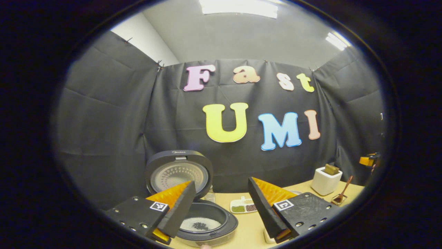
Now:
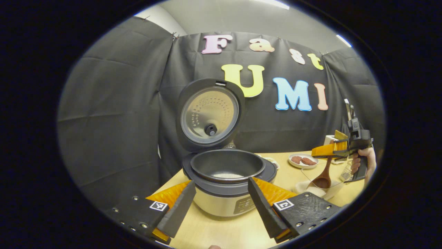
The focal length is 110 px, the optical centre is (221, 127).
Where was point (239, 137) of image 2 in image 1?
[223, 181]
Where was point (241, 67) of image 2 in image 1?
[223, 107]
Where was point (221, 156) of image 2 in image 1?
[196, 210]
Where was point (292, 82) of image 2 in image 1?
[280, 116]
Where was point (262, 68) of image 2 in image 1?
[246, 106]
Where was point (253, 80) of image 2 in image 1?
[236, 121]
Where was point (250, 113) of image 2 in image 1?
[234, 157]
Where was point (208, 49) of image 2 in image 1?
[190, 86]
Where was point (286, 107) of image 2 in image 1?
[272, 146]
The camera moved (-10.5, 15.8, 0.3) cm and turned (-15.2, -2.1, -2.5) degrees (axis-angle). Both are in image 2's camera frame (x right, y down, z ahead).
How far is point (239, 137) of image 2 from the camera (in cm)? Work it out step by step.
In image 1: (223, 181)
Lens distortion: too large to triangulate
Depth by eye: about 82.8 cm
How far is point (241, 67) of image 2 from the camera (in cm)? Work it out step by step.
In image 1: (223, 107)
Lens distortion: too large to triangulate
Depth by eye: about 77.8 cm
